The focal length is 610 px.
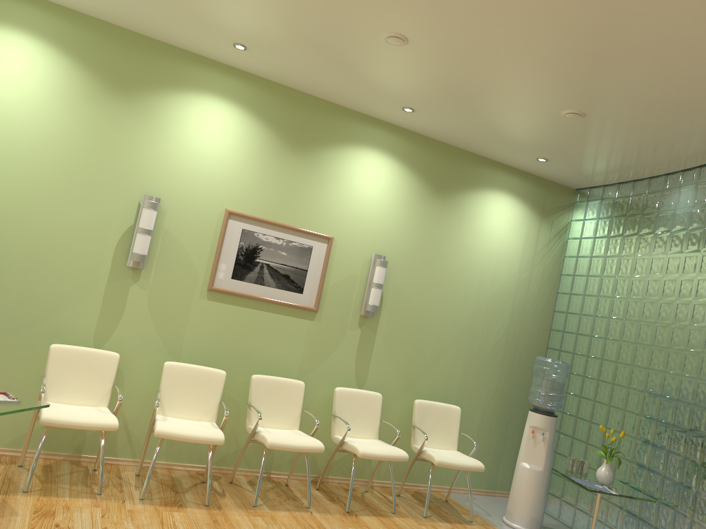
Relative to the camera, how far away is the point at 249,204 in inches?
205

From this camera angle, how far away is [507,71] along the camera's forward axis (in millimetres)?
4110

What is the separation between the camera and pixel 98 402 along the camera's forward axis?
178 inches

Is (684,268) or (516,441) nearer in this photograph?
(684,268)

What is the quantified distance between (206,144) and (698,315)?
4.16m

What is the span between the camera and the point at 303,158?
5.39 m

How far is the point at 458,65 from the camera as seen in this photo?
4174 mm

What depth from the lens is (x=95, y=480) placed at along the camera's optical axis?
172 inches

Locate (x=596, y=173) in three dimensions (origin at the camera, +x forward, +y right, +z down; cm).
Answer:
(595, 237, -88)

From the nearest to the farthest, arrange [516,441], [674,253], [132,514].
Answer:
[132,514], [674,253], [516,441]

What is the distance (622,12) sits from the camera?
3.15 meters

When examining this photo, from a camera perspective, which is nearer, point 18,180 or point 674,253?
point 18,180

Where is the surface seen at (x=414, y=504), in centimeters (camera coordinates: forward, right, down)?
(541, 55, 213)

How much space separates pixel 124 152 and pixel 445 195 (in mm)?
2953

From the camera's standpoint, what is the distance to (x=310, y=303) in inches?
214

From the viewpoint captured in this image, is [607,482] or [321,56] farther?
[607,482]

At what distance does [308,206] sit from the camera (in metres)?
5.41

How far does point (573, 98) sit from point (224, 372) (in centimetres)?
336

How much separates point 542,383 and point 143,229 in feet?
11.9

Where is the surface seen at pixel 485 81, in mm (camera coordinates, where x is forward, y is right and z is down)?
(4350, 939, -1302)

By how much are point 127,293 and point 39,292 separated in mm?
620

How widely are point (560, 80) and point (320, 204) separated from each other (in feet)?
7.48

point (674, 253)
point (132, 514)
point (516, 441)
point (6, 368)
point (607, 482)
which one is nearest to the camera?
point (132, 514)
